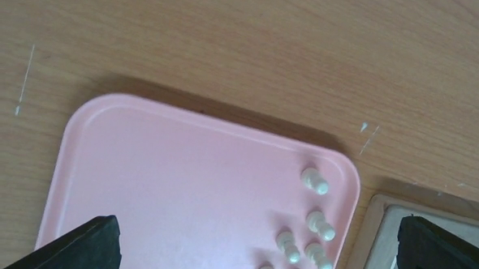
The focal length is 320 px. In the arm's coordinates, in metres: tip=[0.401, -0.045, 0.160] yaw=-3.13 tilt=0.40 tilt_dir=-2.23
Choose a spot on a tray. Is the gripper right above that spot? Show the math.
Tray: at (161, 185)
Going straight down, the gripper lands at: (209, 144)
Gap right in the picture ~ -0.034 m
Gap up in the picture ~ -0.029 m
Picture right, in the arm's axes = (cos(yaw), sin(yaw)) = (cos(-3.13), sin(-3.13)) = (-1.000, -0.012)
Picture up, in the arm's axes = (-sin(yaw), cos(yaw)) = (0.012, -1.000)
Move = gap right * picture right + gap up * picture up = -0.034 * (-1.000, -0.012) + (-0.029) * (0.012, -1.000) = (0.034, 0.029) m
Target = tip + move = (0.401, -0.045) + (0.034, 0.029) = (0.435, -0.016) m
Length of the move = sqrt(0.034**2 + 0.029**2) = 0.045 m
Lined up (within 0.02 m)? 0.045 >= 0.02, so no
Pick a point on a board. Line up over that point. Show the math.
Board: at (381, 249)
Going straight down, the gripper lands at: (209, 144)
Gap right in the picture ~ 0.135 m
Gap up in the picture ~ -0.091 m
Picture right, in the arm's axes = (cos(yaw), sin(yaw)) = (cos(-3.13), sin(-3.13)) = (-1.000, -0.012)
Picture up, in the arm's axes = (-sin(yaw), cos(yaw)) = (0.012, -1.000)
Move = gap right * picture right + gap up * picture up = 0.135 * (-1.000, -0.012) + (-0.091) * (0.012, -1.000) = (-0.136, 0.089) m
Target = tip + move = (0.401, -0.045) + (-0.136, 0.089) = (0.265, 0.044) m
Length of the move = sqrt((-0.136)**2 + 0.089**2) = 0.163 m
Already lined up (within 0.02 m)? 0.163 >= 0.02, so no
